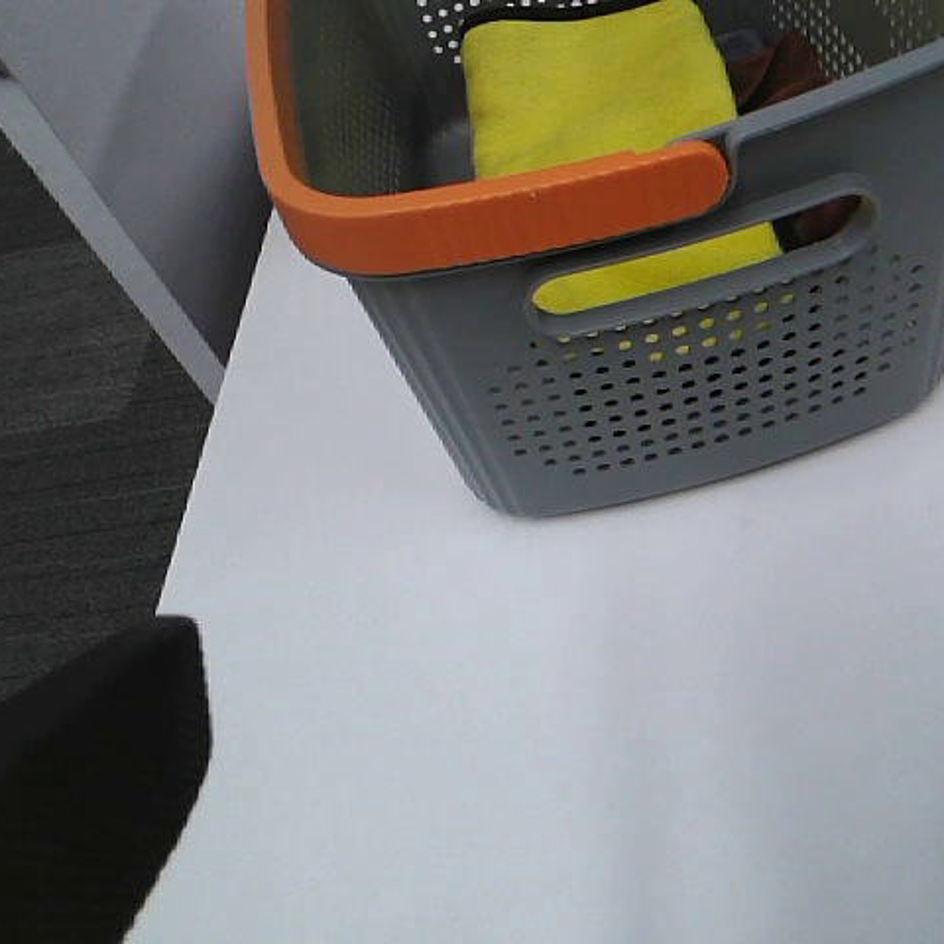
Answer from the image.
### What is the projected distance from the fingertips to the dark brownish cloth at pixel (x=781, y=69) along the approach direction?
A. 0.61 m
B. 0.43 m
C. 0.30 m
B.

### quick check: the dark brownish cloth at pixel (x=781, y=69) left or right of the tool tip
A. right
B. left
A.

